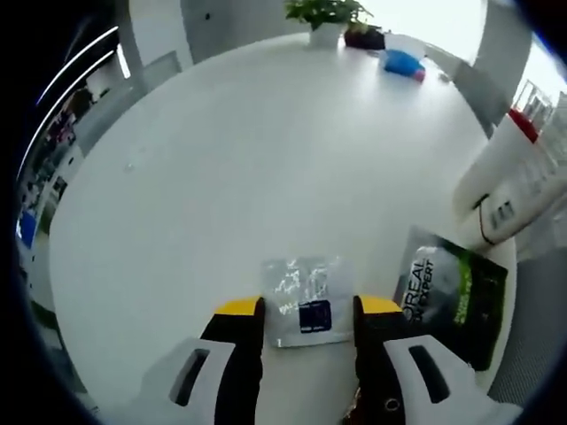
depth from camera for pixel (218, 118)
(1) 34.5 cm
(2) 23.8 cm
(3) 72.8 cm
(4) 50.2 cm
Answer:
2
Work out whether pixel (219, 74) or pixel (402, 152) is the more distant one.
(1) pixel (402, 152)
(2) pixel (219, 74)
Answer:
2
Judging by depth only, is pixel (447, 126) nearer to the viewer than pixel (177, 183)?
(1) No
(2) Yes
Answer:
1
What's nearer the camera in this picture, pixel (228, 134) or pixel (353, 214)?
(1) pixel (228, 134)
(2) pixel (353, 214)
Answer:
2
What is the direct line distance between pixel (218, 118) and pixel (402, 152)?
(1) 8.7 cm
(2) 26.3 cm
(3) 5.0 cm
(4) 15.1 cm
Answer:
2
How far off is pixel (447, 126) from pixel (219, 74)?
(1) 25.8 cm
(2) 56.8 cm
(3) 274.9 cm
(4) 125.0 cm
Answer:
2
